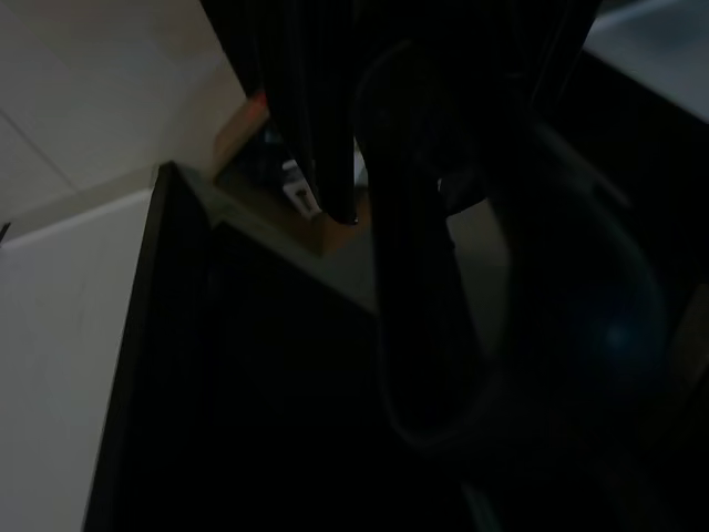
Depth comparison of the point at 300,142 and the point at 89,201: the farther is the point at 89,201.
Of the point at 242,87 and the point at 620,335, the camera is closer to the point at 620,335.
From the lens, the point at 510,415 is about 61 mm away.
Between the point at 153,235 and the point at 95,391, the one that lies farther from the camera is the point at 153,235.
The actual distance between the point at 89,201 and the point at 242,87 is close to 356 mm.
